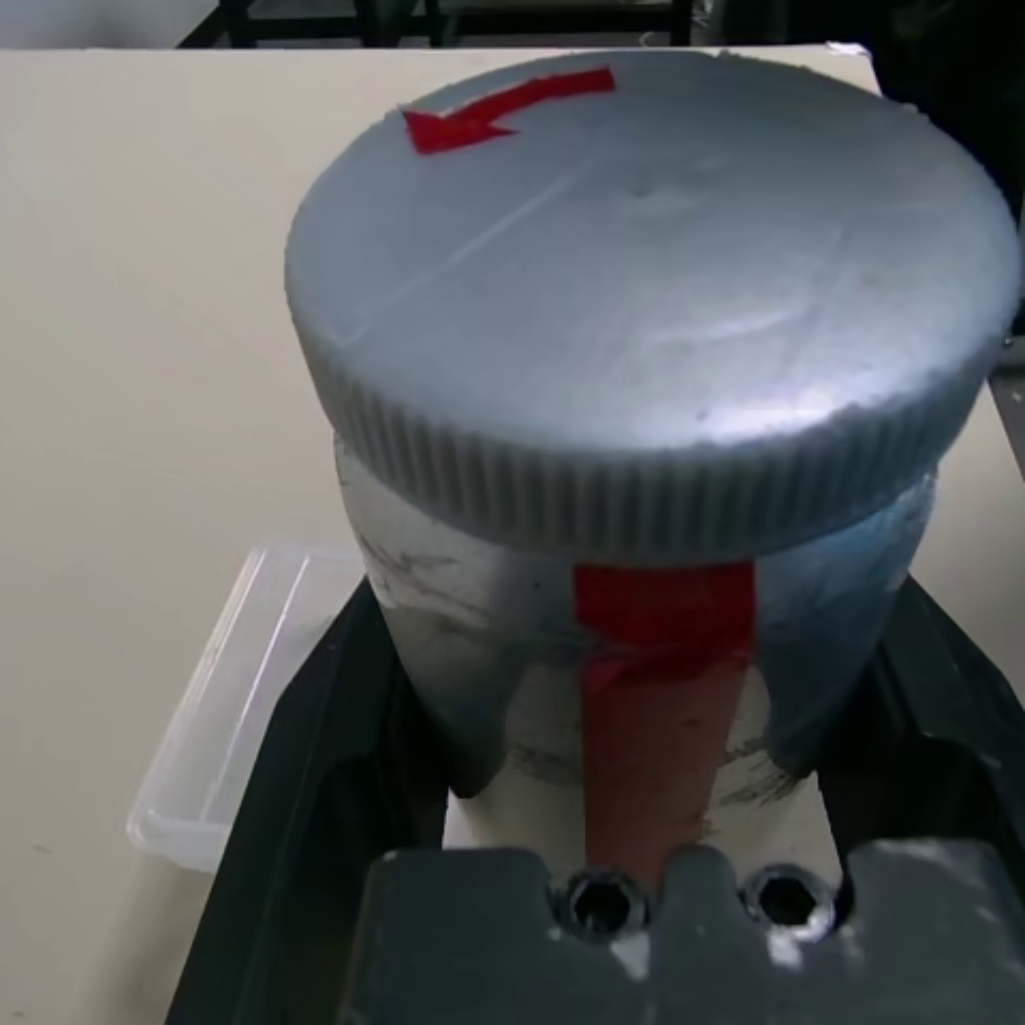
Measured across, the ribbed cap near (654, 280) comes to 51 millimetres.
From the lens, the box near (240, 729) is about 233 millimetres away.
